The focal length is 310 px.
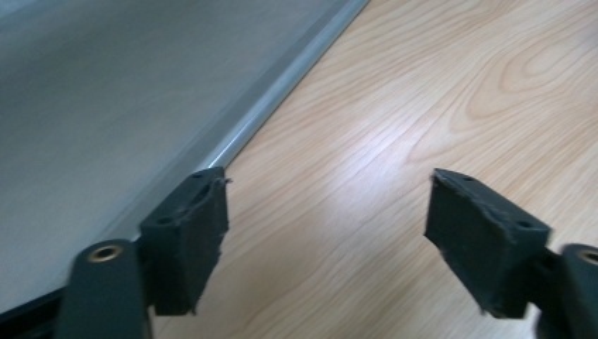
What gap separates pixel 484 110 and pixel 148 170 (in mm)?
166

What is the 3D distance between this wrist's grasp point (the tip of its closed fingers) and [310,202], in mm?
18

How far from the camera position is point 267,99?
0.166 metres

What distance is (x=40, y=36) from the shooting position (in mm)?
226

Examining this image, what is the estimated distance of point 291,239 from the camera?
4.76 inches

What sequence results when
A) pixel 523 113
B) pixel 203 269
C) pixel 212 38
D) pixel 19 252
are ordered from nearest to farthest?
pixel 203 269, pixel 19 252, pixel 523 113, pixel 212 38

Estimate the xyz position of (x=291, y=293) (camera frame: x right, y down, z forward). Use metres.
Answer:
(-0.003, 0.044, 0.109)

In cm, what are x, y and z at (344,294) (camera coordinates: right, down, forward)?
(1.6, 4.4, 10.8)

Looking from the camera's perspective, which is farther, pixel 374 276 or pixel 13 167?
pixel 13 167

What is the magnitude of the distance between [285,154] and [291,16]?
122mm

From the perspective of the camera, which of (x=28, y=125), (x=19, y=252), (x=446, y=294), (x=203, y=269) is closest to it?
(x=203, y=269)

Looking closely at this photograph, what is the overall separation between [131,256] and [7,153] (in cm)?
15.7

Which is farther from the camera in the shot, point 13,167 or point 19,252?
point 13,167

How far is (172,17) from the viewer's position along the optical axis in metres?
0.225

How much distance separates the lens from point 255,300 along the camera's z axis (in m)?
0.109

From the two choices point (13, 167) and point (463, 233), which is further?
point (13, 167)

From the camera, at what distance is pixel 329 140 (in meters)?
0.148

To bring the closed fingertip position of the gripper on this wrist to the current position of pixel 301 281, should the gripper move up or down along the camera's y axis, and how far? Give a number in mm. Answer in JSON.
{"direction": "down", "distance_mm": 33}

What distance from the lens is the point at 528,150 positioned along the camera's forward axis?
13.5 cm

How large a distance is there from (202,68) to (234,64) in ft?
0.066

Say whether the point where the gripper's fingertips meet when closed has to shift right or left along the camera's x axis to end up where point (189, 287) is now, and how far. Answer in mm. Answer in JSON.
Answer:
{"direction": "left", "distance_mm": 34}

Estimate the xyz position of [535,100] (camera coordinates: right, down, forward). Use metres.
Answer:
(0.117, -0.034, 0.151)

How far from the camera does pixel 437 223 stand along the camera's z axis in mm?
90

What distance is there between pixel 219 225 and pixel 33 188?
119mm

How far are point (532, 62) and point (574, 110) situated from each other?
0.038 meters

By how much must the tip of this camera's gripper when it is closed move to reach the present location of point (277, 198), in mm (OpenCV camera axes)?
(-19, 5, 18)

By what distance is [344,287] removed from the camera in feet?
0.357
